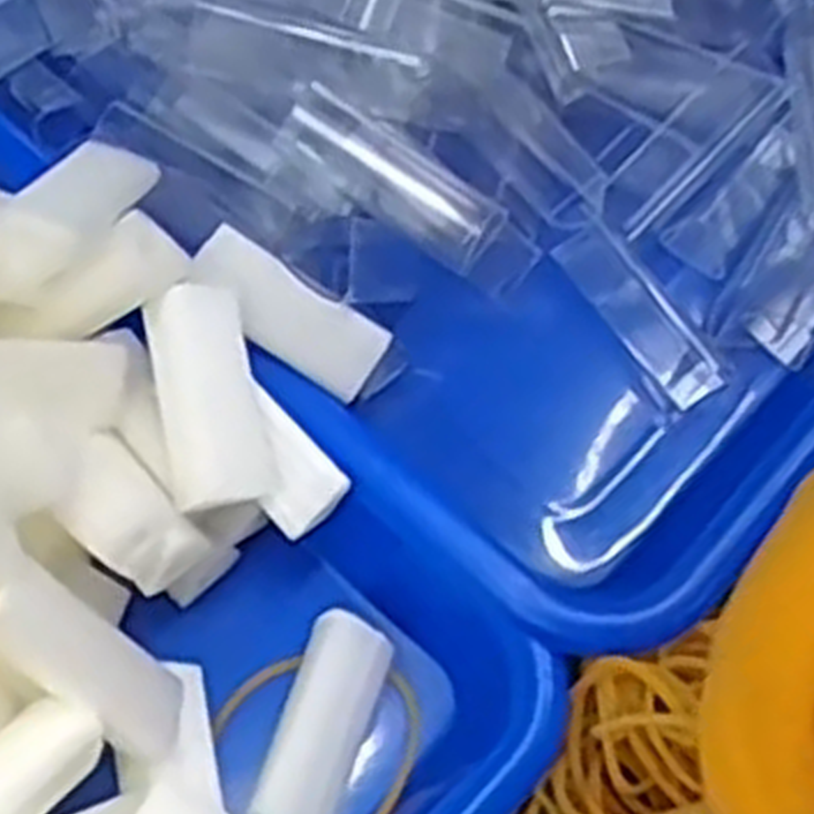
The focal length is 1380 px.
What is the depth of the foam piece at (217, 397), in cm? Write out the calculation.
Opposite edges: (185, 281), (227, 506)
True span ~ 4.8 cm
Apparent span = sqrt((227 - 185)**2 + (506 - 281)**2) = 229 px
Distance from the camera = focal length * true span / apparent span = 1380 * 4.8 / 229 = 28.9 cm
